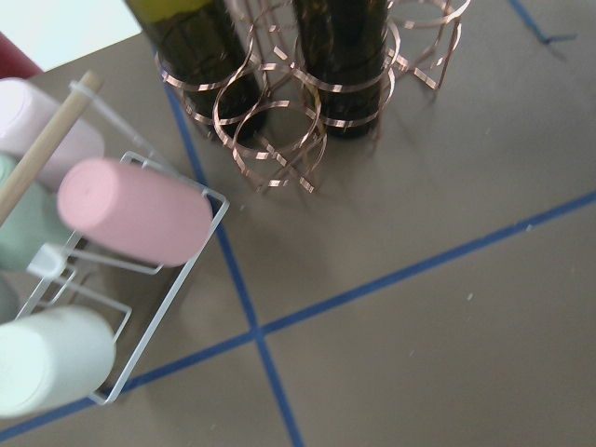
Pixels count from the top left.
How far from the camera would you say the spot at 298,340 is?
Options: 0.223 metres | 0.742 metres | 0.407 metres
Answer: 0.407 metres
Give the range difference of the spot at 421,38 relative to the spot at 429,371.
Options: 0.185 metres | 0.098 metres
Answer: 0.098 metres
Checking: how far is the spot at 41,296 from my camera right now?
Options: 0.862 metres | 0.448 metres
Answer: 0.448 metres
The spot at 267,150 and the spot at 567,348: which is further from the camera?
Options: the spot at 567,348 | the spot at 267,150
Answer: the spot at 267,150
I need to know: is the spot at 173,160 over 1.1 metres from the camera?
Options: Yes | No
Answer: No
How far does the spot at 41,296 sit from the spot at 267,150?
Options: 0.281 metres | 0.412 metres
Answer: 0.281 metres
